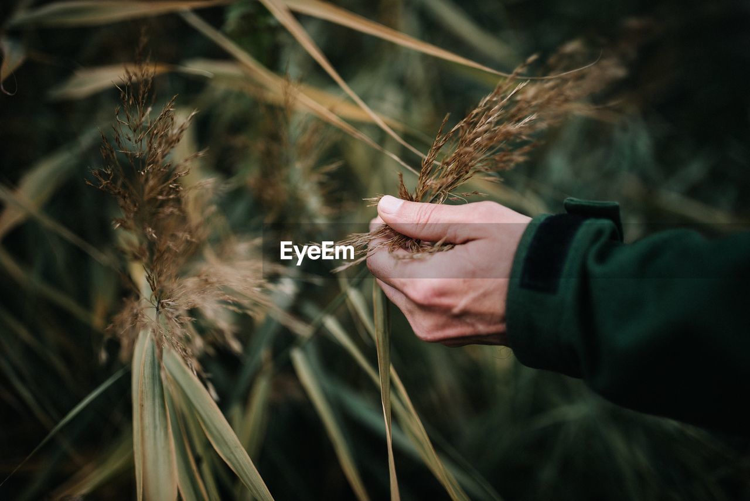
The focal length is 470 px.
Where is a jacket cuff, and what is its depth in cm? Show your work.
Position in the image: (555, 283)
Endpoints: (529, 366), (579, 200)
Apparent size = √((579 − 529)² + (366 − 200)²) = 173 px
Actual size ≈ 12.3 cm
Depth = focal length × actual size ÷ apparent size = 470 × 12.3 ÷ 173 = 33.4 cm
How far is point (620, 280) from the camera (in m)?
0.321
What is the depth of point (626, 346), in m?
0.312
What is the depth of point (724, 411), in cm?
31.2
